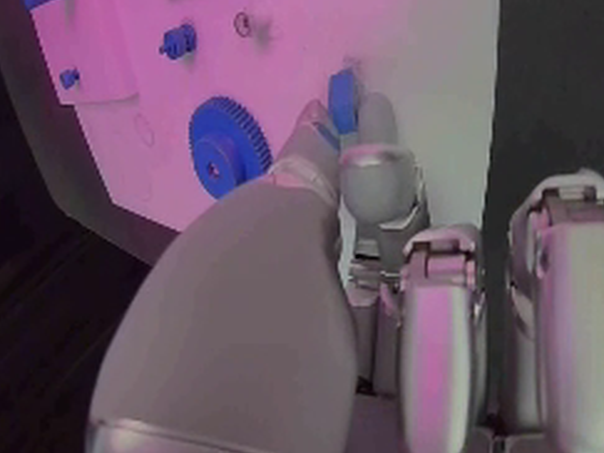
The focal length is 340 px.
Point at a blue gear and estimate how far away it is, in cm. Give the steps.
Location: (227, 145)
Endpoints: (194, 160), (257, 124)
Size in pixels = √((257 - 194)² + (160 - 124)²) = 73 px
Physical size ≈ 4.6 cm
Distance = focal length × physical size / size in pixels = 340 × 4.6 / 73 = 21.4 cm
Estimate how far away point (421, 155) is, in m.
0.163
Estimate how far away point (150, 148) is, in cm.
28.0
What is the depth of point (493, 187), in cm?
15.2
